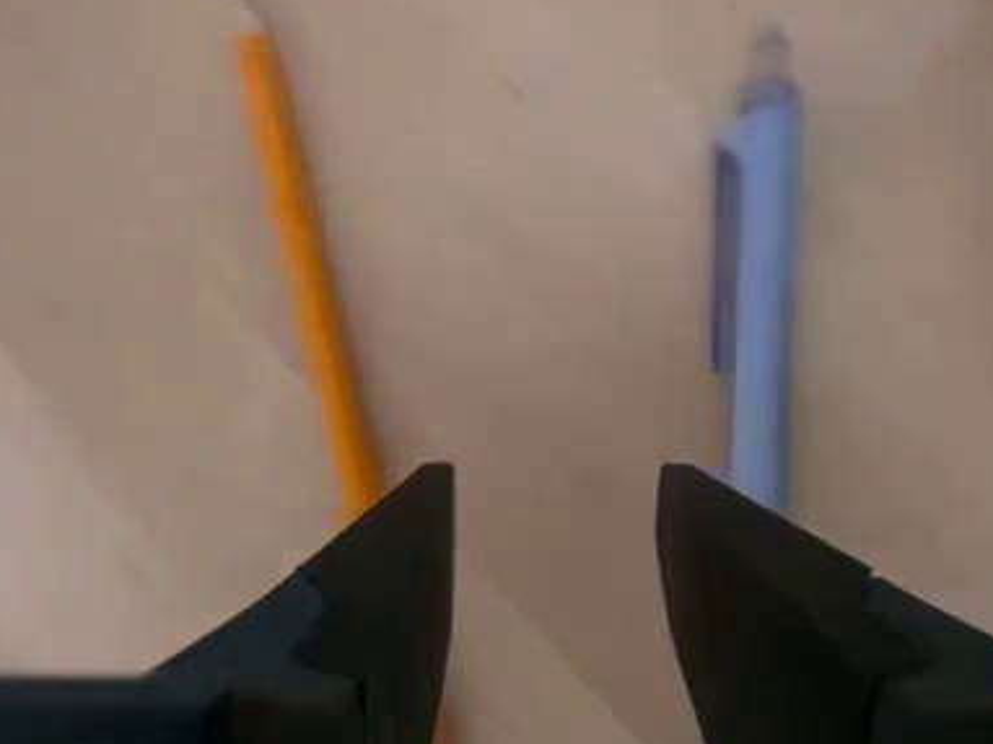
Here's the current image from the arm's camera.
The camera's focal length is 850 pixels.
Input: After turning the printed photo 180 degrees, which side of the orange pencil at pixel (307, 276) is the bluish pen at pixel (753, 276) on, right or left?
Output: Left.
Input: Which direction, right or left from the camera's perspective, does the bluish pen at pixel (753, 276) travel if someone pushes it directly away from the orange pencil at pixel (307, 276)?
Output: Right.
